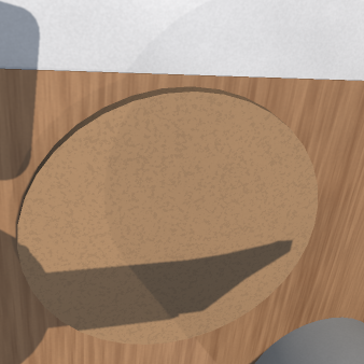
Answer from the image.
- What is the distance that the fingertips are from the coaster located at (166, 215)?
- 4 centimetres
